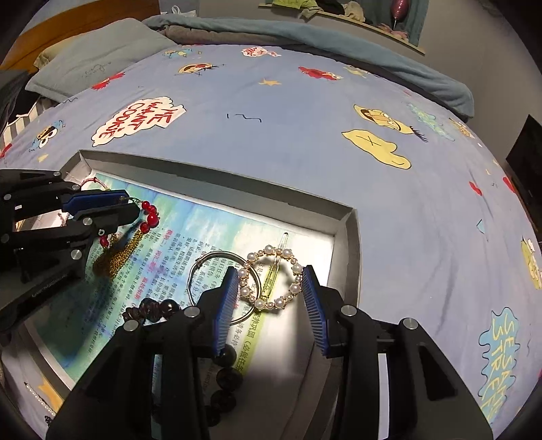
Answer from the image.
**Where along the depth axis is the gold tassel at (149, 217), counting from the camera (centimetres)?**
14.8

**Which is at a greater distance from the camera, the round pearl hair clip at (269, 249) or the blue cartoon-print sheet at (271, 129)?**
blue cartoon-print sheet

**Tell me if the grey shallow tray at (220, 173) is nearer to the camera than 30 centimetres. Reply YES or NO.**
YES

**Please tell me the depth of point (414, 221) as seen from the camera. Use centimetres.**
16.9

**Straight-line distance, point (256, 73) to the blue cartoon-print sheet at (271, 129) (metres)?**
0.291

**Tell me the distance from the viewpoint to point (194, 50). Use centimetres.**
57.6

